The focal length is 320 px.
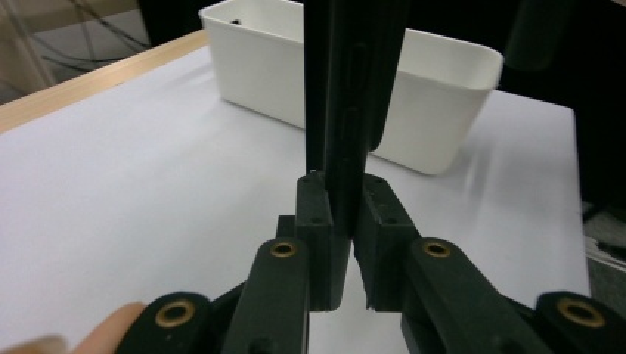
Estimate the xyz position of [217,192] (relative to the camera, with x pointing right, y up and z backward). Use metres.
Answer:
(-0.081, -0.013, -0.274)

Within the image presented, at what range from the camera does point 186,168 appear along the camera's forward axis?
0.959ft

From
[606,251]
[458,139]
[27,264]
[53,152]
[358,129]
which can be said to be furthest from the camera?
[606,251]

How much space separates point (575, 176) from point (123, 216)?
0.424 m

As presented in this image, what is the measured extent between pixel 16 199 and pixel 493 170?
1.392 ft

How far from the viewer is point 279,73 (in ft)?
1.007

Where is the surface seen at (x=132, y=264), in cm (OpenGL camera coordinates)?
(-12.4, -6.0, -21.9)

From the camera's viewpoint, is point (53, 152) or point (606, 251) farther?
point (606, 251)

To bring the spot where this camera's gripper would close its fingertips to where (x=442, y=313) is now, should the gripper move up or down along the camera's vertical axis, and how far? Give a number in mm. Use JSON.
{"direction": "down", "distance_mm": 16}

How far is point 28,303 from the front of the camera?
0.195 metres

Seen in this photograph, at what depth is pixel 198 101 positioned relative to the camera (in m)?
0.378

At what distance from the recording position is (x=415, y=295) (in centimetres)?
7.1

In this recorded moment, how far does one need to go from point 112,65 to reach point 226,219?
36.0 cm

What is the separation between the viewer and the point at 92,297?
201 mm

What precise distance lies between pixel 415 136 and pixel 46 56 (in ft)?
6.976

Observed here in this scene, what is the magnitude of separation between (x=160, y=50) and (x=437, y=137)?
0.447m

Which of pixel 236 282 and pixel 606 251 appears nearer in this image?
pixel 236 282

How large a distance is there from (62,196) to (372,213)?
11.03 inches

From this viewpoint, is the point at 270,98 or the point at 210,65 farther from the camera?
the point at 210,65

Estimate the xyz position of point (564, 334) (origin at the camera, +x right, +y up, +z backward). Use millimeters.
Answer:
(41, -25, -51)

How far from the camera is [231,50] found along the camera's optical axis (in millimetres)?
318

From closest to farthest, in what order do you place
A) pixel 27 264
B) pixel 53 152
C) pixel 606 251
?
pixel 27 264, pixel 53 152, pixel 606 251

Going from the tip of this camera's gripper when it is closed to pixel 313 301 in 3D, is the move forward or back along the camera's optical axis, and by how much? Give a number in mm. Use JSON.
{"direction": "back", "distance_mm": 34}

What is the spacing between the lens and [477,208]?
281mm

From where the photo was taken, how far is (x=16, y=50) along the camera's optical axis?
129.9 centimetres

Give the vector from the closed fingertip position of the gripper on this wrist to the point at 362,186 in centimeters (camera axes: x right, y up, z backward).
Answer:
(0.5, 0.5, 1.9)

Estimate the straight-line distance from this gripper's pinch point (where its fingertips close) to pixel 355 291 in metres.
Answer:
0.127
